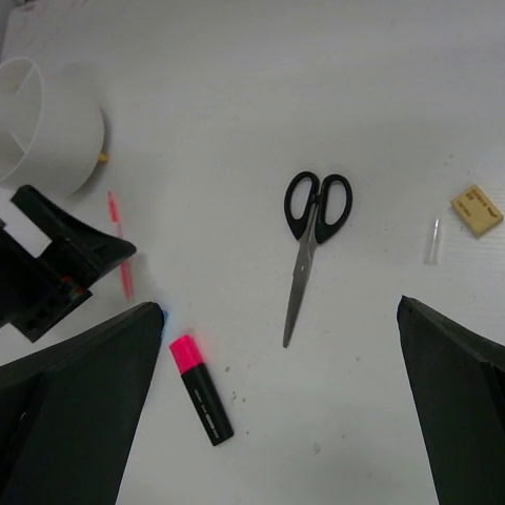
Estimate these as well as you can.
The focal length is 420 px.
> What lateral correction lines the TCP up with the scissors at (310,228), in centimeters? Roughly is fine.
right 2
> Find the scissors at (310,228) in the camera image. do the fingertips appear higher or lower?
Lower.
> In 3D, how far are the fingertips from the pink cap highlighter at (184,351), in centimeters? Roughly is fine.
28
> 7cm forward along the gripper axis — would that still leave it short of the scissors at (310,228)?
Yes.
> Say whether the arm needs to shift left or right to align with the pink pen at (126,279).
left
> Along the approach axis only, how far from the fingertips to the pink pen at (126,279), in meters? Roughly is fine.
0.20
